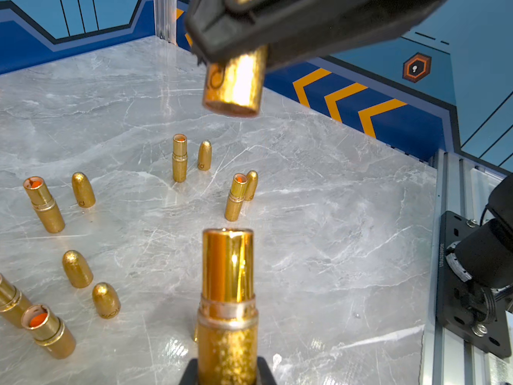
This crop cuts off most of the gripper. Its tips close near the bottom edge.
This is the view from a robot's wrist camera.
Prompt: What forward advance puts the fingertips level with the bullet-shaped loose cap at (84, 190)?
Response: 20.7 cm

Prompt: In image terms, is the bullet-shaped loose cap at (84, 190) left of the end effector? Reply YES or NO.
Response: YES

